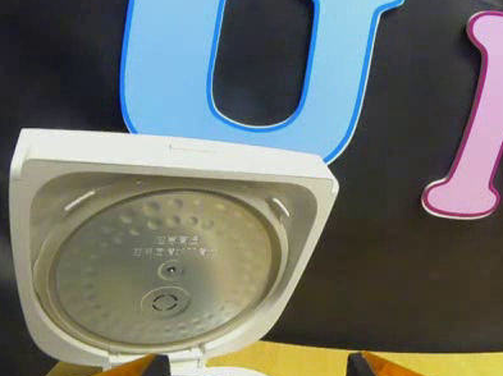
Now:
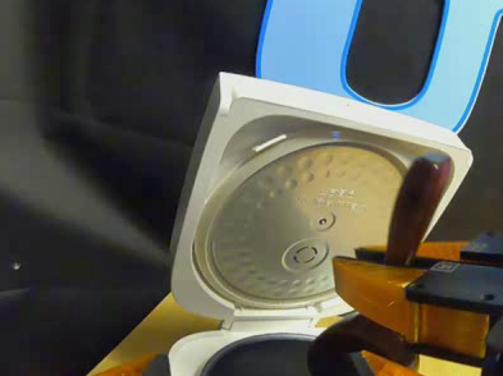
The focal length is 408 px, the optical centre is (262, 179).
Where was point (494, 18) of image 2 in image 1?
[373, 17]
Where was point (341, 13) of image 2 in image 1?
[201, 32]
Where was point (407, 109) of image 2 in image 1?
[282, 129]
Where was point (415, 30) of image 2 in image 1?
[285, 40]
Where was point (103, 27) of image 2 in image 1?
out of view
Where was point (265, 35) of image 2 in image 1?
[126, 64]
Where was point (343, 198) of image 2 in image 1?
[186, 245]
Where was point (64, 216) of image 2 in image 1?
out of view
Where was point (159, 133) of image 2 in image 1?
hidden
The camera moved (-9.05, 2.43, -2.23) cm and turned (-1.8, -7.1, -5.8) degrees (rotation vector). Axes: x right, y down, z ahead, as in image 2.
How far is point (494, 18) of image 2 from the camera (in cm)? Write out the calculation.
In image 1: (373, 17)
Lens distortion: too large to triangulate
Depth ≈ 41.4 cm
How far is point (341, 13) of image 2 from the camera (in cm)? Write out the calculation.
In image 1: (201, 32)
Lens distortion: too large to triangulate
Depth ≈ 45.1 cm
